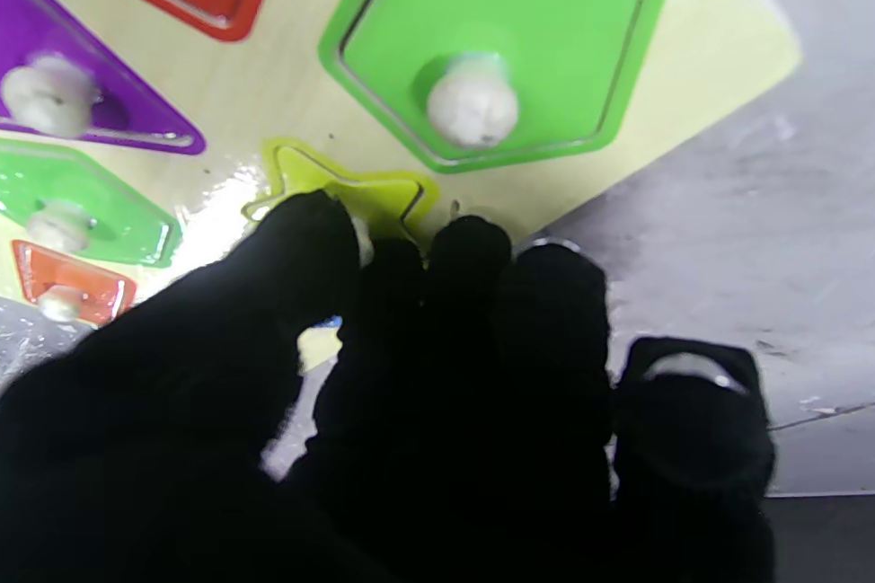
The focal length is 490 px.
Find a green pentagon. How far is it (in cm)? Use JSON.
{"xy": [553, 45], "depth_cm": 7.2}
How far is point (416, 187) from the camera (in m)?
0.10
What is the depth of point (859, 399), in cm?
17.5
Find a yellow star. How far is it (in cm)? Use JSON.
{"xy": [379, 197], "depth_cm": 10.7}
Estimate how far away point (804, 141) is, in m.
0.08
